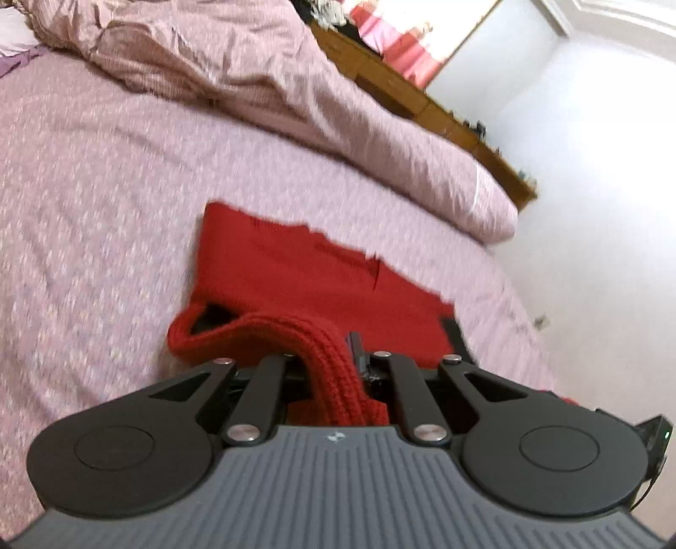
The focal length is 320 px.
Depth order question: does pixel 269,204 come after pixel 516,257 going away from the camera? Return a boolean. False
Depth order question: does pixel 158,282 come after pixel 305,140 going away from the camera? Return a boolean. False
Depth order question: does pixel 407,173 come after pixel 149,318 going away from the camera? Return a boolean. True
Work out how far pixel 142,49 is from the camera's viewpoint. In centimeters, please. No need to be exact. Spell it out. Forty-three centimetres
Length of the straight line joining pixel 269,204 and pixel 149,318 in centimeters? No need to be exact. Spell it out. Twenty-eight centimetres
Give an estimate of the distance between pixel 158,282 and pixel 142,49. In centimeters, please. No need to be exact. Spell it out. Fifty-three centimetres
